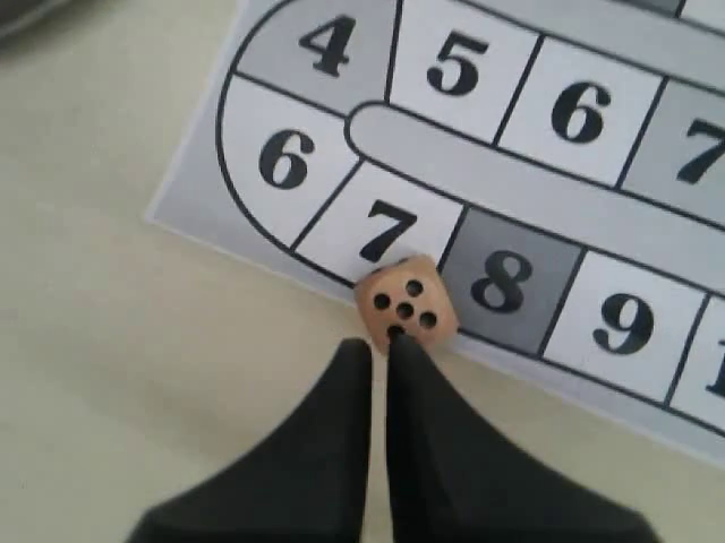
Measured from the camera, the die seen at (407,303) is 184 mm away.
The Euclidean distance from the die seen at (407,303) to pixel (409,364) measures 82 mm.
Along the camera's viewing axis, pixel (310,410) is 85 mm out.
The 3D distance between pixel (240,428) and pixel (518,140) comes to 149 mm.
Measured point to point, pixel (441,170) and pixel (310,410) are 139 mm apart.
